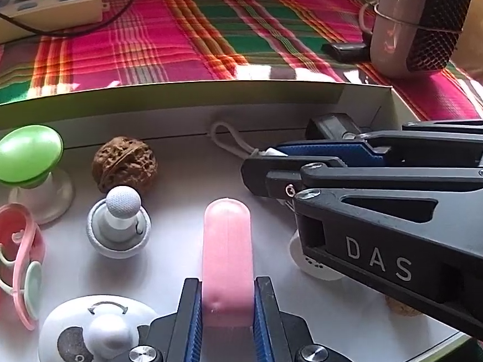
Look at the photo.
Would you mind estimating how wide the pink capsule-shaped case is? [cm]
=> Around 1.8 centimeters
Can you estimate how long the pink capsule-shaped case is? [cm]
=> Around 4.8 centimeters
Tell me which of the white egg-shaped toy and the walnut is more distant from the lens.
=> The walnut
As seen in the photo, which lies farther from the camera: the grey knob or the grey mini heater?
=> The grey mini heater
